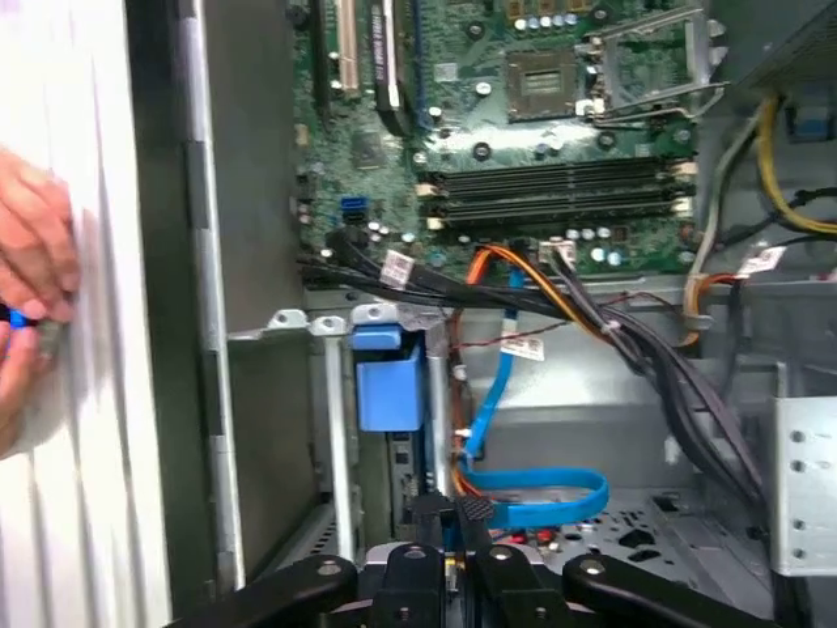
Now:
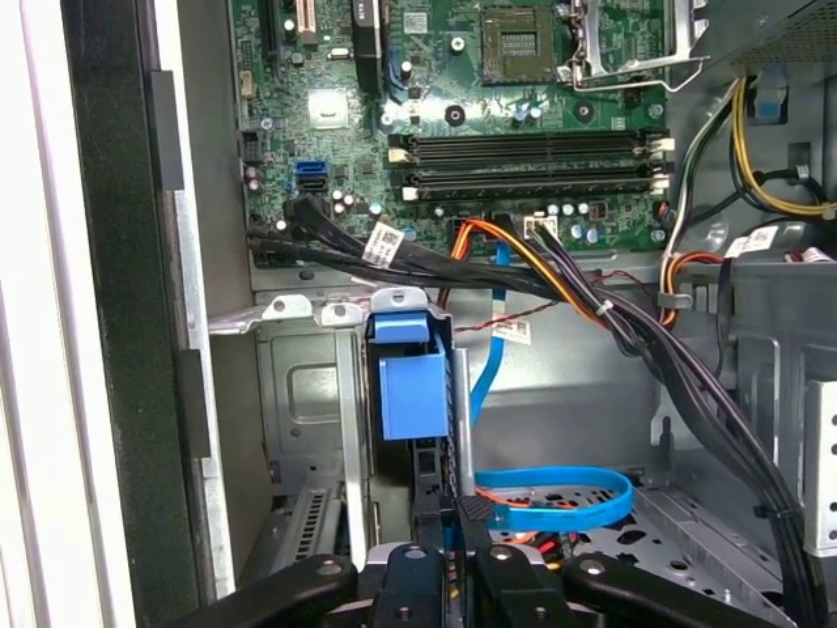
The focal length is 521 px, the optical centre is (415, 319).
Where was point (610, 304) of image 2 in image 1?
[615, 323]
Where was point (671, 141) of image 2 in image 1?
[693, 165]
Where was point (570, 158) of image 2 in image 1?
[593, 186]
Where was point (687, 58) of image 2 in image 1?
[706, 84]
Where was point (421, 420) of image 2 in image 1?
[395, 417]
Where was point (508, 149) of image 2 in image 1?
[530, 180]
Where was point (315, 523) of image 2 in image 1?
hidden
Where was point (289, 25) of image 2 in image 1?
[336, 84]
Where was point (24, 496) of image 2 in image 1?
[126, 476]
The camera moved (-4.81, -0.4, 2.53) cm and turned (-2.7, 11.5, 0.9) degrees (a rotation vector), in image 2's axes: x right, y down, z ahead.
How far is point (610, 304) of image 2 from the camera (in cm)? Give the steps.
In image 1: (615, 323)
Lens distortion: small
With the camera's turn undone = (615, 323) rotated by (2.7, -11.5, -0.9) degrees = (502, 297)
Shift in x = 502 - 610 = -108 px
Pixels from centre = 502 - 415 = 87 px
Depth = (focal length × move right - pixels from centre × move ahead) / shift = (521 × (-4.81) - 87 × 2.53) / (-108) = (-2506.01 - 220.11) / (-108) = -2726.12 / (-108) = 25.2 cm
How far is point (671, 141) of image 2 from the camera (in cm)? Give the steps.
In image 1: (693, 165)
Lens distortion: small
With the camera's turn undone = (693, 165) rotated by (2.7, -11.5, -0.9) degrees = (571, 148)
Shift in x = 571 - 671 = -100 px
Pixels from centre = 571 - 415 = 156 px
Depth = (focal length × move right - pixels from centre × move ahead) / shift = (521 × (-4.81) - 156 × 2.53) / (-100) = (-2506.01 - 394.68) / (-100) = -2900.69 / (-100) = 29.0 cm
